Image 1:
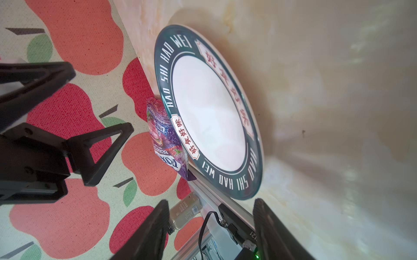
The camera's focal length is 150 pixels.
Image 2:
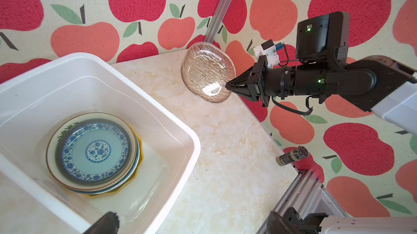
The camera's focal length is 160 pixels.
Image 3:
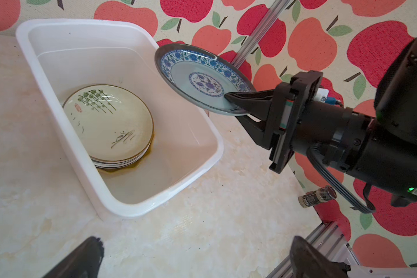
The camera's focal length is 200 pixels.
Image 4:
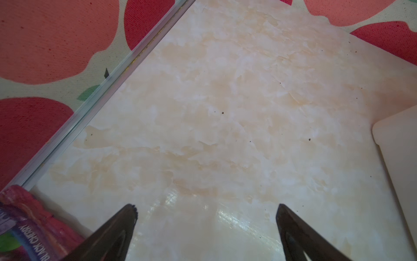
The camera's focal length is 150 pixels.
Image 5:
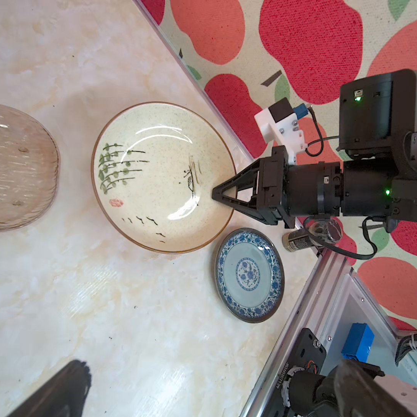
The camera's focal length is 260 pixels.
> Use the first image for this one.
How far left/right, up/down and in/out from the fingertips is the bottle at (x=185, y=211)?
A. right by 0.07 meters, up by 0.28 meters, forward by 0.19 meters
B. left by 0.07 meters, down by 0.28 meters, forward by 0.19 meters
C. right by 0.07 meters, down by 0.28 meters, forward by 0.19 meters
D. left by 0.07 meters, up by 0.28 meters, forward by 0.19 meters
B
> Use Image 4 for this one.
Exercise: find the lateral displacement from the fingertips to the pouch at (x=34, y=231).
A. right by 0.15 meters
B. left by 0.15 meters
B
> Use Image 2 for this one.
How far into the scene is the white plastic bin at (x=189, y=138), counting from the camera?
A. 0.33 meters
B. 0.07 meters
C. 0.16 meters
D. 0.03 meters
A
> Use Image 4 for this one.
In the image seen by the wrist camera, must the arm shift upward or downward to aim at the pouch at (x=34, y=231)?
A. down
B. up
A
